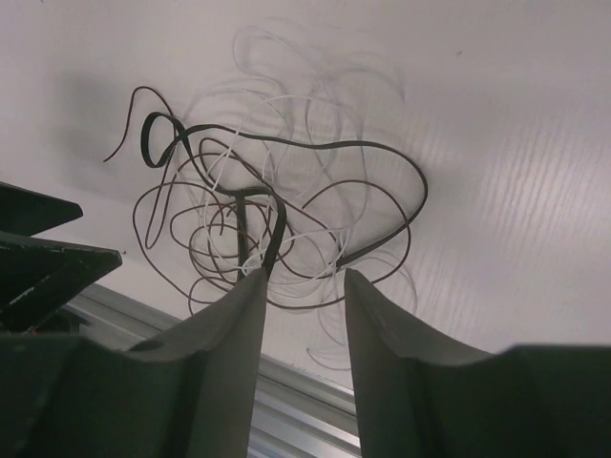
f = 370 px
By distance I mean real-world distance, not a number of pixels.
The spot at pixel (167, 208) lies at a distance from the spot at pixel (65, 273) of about 11.3 cm.
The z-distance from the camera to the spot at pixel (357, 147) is 26.3 cm.
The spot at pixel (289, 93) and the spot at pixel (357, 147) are 6.5 cm apart.
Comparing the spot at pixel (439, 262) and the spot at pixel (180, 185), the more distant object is the spot at pixel (180, 185).
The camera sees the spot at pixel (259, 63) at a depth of 27.8 cm.
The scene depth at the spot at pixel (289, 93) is 27.4 cm.
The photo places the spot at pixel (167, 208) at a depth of 33.9 cm.
